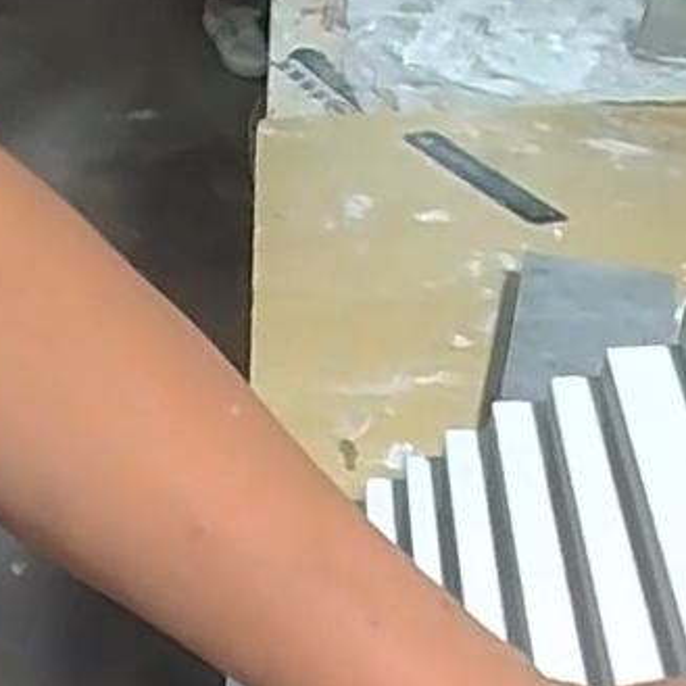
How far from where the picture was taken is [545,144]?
25.30 inches

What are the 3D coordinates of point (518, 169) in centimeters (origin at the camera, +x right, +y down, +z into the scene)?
(9.3, -9.3, 63.3)

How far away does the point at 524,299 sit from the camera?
1.774ft

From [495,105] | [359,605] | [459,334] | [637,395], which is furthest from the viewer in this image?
[495,105]

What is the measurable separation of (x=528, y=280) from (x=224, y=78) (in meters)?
1.80

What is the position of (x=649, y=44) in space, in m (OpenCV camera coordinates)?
(0.181, -0.177, 0.705)

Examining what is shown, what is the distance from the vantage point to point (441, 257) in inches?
23.24

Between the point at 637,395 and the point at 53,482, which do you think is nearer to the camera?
the point at 53,482

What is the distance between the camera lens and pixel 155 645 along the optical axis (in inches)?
57.37

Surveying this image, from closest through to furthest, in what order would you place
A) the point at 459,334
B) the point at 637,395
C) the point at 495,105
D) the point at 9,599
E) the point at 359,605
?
the point at 359,605, the point at 637,395, the point at 459,334, the point at 495,105, the point at 9,599

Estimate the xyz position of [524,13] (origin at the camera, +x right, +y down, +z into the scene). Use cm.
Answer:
(11.4, -20.7, 73.7)

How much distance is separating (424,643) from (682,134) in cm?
43.8

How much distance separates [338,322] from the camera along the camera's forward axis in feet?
1.88

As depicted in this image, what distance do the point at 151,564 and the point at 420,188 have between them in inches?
14.62

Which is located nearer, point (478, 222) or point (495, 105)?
point (478, 222)

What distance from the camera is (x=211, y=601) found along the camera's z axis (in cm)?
29.0

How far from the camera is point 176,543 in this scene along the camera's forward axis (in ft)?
0.95

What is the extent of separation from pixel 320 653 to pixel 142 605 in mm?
49

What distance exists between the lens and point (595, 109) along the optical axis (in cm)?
65.5

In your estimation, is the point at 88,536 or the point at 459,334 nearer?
the point at 88,536

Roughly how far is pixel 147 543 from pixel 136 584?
0.01 m

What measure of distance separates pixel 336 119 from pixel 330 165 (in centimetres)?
4.7

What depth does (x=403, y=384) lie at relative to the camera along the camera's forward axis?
0.54 m
